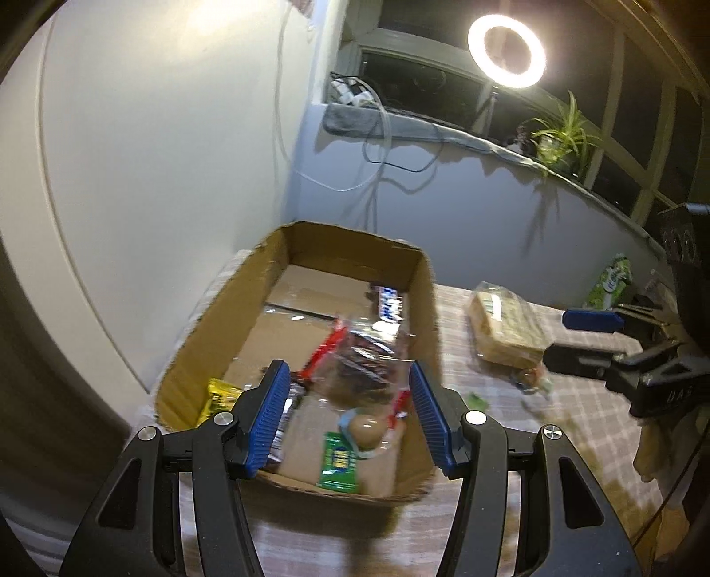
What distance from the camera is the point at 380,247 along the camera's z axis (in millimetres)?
312

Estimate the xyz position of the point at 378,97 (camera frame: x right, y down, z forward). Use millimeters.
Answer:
(76, -526, 587)

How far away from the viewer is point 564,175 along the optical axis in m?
0.568

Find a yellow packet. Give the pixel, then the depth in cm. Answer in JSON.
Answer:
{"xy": [220, 394], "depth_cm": 18.2}

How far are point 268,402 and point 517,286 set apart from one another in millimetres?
955

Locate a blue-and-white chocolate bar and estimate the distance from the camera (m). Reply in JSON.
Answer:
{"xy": [391, 304], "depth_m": 0.277}

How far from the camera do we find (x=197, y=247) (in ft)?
0.871

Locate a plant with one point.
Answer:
(564, 137)

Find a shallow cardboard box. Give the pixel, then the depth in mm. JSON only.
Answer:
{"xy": [208, 320], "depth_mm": 186}

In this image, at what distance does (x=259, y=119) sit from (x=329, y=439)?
1.351 feet

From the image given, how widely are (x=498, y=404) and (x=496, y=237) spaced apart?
0.634 m

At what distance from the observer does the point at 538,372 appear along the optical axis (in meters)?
0.245

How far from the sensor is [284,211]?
604mm

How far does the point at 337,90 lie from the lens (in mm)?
620

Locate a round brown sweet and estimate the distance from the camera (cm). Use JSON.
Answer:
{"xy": [365, 430], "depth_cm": 17.8}

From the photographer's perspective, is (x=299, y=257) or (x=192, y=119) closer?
(x=192, y=119)

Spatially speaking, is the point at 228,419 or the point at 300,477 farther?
the point at 300,477

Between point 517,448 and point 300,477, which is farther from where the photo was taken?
point 300,477

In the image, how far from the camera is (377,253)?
318 millimetres

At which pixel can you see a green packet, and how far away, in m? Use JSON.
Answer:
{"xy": [339, 464], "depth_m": 0.163}

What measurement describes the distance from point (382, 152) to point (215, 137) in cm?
47.7

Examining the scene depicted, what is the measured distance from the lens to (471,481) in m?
0.049

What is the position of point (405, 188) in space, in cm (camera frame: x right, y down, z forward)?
(14.7, -27.9, 66.7)
